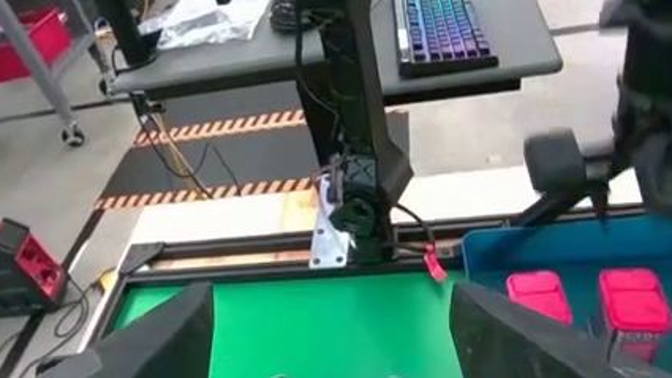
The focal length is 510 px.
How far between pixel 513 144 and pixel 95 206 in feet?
6.326

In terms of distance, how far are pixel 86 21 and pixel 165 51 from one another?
2546 millimetres

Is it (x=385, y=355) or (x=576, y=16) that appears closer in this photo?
(x=385, y=355)

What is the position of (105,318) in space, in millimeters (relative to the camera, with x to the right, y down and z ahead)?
(-323, 181, 680)

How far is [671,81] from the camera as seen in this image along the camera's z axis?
36.5 cm

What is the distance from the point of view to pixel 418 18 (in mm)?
995

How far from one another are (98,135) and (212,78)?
235.1cm

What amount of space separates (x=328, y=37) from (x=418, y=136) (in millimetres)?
1883

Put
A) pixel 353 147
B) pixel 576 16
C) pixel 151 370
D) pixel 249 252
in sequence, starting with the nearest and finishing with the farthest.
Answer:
1. pixel 151 370
2. pixel 353 147
3. pixel 249 252
4. pixel 576 16

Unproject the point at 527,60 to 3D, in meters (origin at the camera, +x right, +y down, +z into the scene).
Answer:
(0.302, -0.203, 0.858)

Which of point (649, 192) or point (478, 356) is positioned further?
point (649, 192)

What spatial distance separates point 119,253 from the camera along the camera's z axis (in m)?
2.118

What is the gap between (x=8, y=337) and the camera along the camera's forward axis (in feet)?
6.133

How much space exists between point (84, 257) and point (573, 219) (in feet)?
6.816

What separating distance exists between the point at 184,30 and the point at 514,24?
617mm

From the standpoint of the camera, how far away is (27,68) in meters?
2.637

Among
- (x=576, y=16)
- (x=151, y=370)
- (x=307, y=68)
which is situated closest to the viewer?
(x=151, y=370)

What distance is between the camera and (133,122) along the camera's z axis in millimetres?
2965

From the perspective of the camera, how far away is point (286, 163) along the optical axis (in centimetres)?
232.5

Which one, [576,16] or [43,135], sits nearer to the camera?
[576,16]

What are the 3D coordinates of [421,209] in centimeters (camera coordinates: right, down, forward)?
(11.7, 3.0, 73.3)

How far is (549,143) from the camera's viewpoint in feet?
1.497

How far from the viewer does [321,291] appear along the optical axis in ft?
2.173
